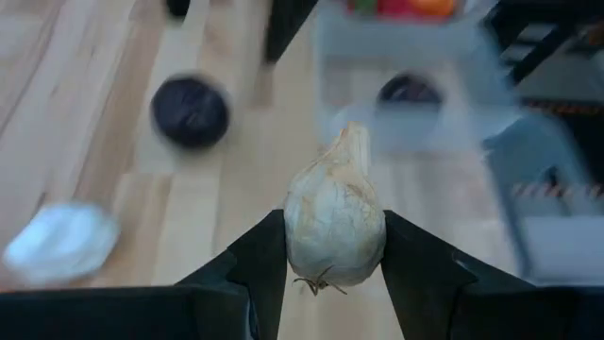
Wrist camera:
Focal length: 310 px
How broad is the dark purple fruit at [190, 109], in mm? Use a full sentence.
Width-wise, the dark purple fruit at [190, 109] comes in at 62 mm.

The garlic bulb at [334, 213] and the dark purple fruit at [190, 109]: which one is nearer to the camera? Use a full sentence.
In this photo, of the garlic bulb at [334, 213] and the dark purple fruit at [190, 109], the one closer to the camera is the garlic bulb.

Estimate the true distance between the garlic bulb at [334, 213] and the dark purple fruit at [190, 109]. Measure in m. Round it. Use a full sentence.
As the crow flies, the garlic bulb at [334, 213] to the dark purple fruit at [190, 109] is 0.20 m.

